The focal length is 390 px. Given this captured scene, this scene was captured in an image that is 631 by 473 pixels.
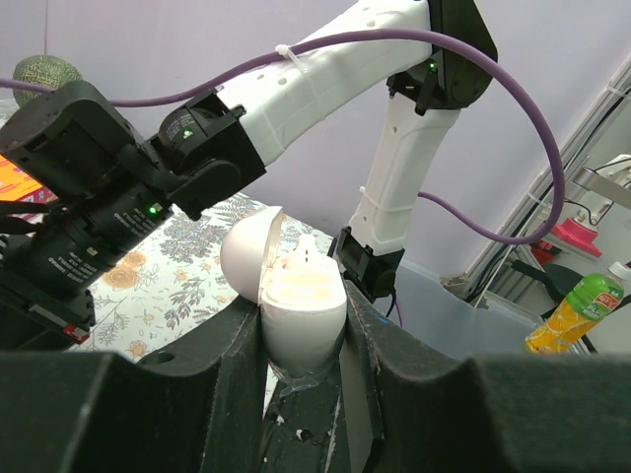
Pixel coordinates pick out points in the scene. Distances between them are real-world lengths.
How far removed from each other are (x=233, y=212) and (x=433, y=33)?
50.6cm

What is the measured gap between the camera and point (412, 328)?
65.0 centimetres

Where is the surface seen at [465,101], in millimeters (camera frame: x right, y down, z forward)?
(153, -135, 372)

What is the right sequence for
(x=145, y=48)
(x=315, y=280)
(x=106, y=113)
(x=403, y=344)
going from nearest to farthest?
(x=403, y=344) → (x=315, y=280) → (x=106, y=113) → (x=145, y=48)

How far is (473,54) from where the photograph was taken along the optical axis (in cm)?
30.0

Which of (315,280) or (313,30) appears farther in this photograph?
(313,30)

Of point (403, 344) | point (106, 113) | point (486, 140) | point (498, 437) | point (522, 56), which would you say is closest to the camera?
point (498, 437)

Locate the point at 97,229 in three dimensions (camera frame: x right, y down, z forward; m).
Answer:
(-0.152, -0.008, 0.277)

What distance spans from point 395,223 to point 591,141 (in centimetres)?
44.5

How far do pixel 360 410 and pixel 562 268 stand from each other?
6.789 ft

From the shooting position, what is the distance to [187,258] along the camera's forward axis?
1.866ft

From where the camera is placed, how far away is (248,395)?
8.5 centimetres

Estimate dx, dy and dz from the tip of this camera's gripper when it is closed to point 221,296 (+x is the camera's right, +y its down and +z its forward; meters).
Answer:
(-0.117, 0.059, 0.381)

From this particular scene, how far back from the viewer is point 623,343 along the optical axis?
189.2 cm

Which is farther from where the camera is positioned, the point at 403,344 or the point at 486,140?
the point at 486,140

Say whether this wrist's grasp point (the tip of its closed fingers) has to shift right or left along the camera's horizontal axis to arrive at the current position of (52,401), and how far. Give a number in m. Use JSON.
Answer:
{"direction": "left", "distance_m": 0.020}

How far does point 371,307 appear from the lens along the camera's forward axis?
0.361 feet

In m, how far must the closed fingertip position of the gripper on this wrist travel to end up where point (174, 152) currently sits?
0.183

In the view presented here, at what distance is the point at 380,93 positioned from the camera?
720 millimetres

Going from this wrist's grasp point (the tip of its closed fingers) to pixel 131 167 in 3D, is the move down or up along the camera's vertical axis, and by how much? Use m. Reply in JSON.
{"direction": "up", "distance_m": 0.068}

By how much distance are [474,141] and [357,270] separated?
1.283 feet

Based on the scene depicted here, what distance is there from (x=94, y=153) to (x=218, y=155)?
82mm

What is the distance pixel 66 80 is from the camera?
0.691 m

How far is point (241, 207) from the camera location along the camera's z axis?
762 mm

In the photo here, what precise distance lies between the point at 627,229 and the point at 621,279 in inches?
53.22

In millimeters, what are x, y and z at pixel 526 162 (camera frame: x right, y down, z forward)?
(411, -146, 718)

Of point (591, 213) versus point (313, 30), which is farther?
point (591, 213)
